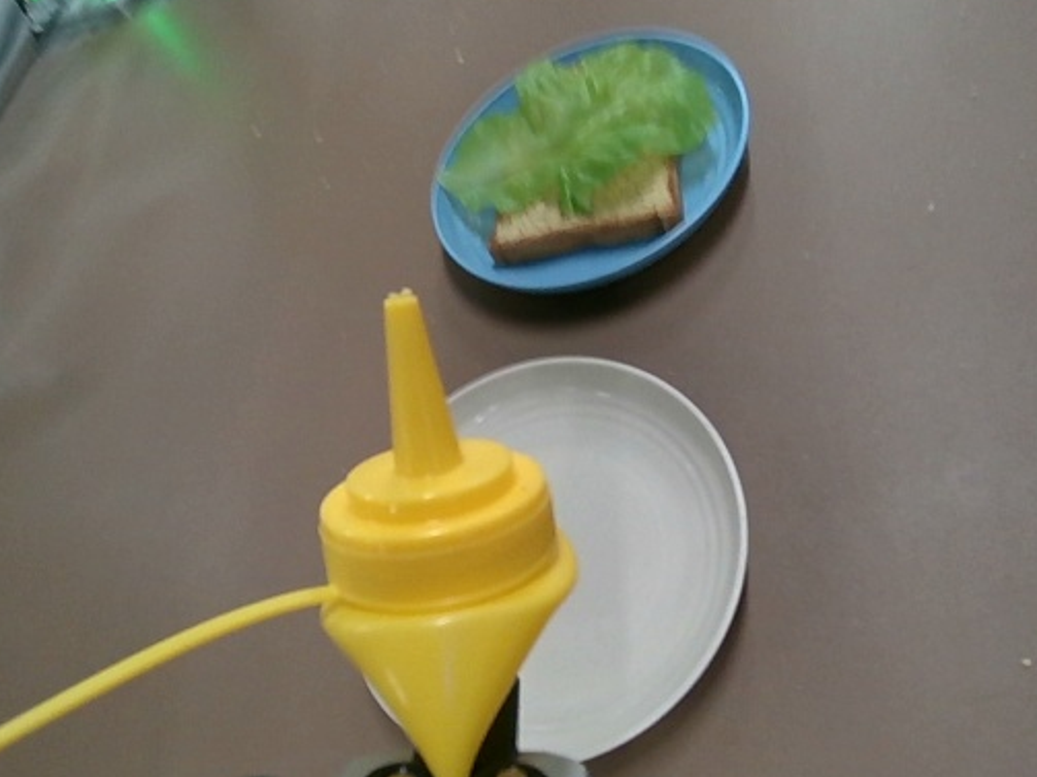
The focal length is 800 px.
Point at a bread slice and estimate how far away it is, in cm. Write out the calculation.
Location: (640, 205)
Edge pixels: (491, 250), (678, 188)
Size in the image = √((678 − 491)² + (250 − 188)²) = 197 px
Physical size ≈ 11.5 cm
Distance = focal length × physical size ÷ size in the image = 800 × 11.5 ÷ 197 = 46.7 cm
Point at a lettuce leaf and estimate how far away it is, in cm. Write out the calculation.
Location: (621, 106)
Edge pixels: (456, 196), (683, 66)
Size in the image = √((683 − 456)² + (196 − 66)²) = 262 px
Physical size ≈ 15.6 cm
Distance = focal length × physical size ÷ size in the image = 800 × 15.6 ÷ 262 = 47.6 cm
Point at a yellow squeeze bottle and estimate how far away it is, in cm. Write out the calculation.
Location: (452, 565)
Edge pixels: (328, 575), (534, 640)
Size in the image = √((534 − 328)² + (640 − 575)²) = 216 px
Physical size ≈ 3.3 cm
Distance = focal length × physical size ÷ size in the image = 800 × 3.3 ÷ 216 = 12.2 cm
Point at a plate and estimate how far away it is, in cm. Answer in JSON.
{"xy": [640, 466], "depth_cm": 38.7}
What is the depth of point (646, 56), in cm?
48.9
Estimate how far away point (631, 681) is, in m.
0.34
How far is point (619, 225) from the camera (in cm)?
44.9
